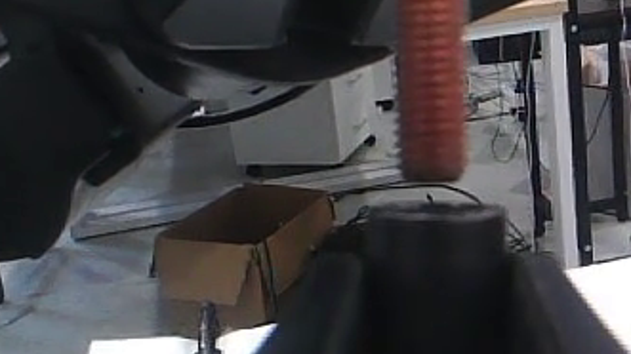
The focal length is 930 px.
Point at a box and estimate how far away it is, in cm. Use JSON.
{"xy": [239, 252], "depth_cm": 189.0}
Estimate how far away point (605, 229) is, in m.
2.378
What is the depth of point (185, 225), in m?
2.096
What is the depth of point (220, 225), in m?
2.126
